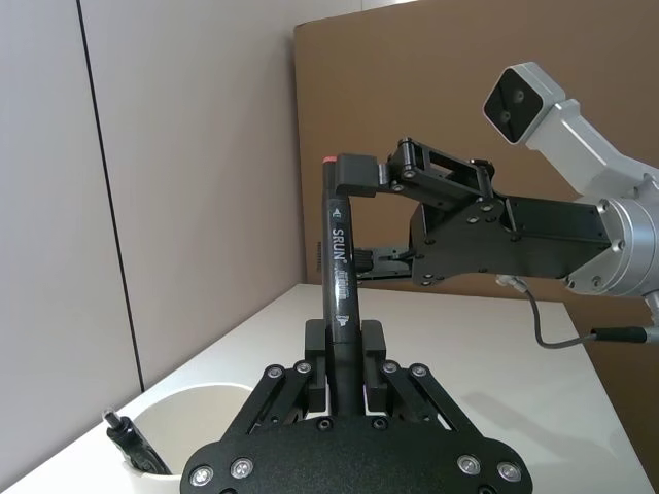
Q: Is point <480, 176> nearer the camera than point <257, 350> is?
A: Yes.
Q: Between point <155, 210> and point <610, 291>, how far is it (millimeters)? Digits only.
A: 470
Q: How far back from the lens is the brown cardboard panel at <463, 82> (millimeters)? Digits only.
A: 659
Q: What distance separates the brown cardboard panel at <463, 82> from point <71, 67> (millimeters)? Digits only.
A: 551
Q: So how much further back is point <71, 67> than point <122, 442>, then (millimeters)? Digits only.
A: 196
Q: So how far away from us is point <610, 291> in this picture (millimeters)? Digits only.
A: 216
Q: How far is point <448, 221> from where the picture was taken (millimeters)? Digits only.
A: 192
